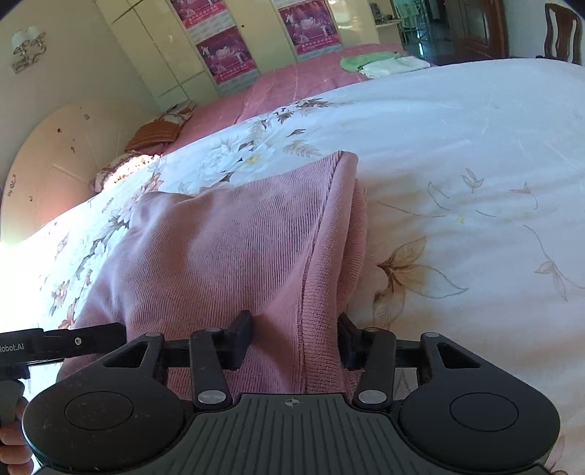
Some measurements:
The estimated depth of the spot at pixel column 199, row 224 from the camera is 0.2 metres.
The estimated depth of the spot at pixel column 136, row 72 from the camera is 1.8 metres.
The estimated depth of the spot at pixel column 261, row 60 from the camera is 1.9 metres.
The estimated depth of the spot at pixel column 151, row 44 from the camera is 1.6 metres.
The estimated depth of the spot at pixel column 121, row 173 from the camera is 1.2 metres.
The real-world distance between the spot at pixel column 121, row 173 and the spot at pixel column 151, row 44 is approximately 1.5 metres.
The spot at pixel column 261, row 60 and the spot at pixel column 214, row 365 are 2.5 metres apart.
